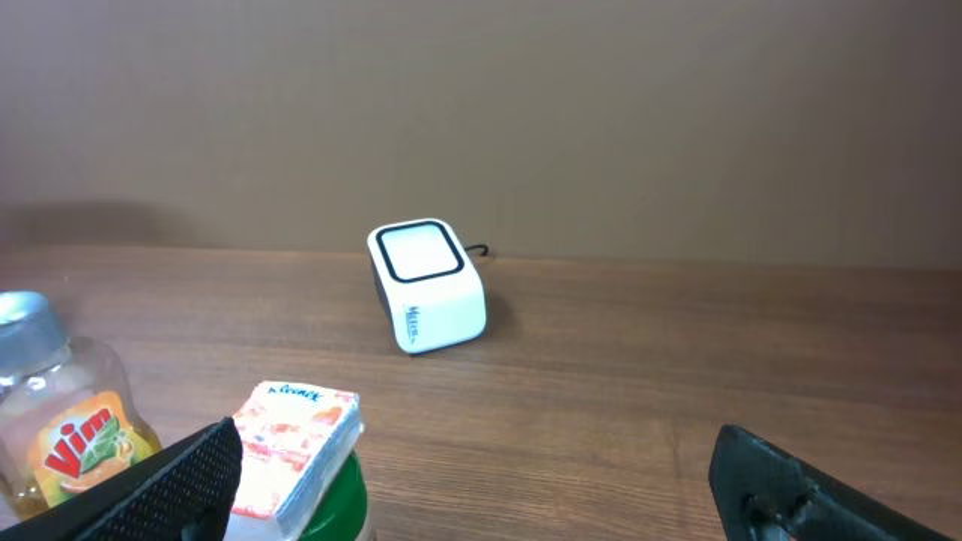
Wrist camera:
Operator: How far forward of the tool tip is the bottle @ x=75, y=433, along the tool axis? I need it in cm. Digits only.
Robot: 10.6
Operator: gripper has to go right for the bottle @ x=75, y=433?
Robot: No
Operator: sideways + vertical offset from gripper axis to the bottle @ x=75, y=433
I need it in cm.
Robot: left 19.4, down 9.8
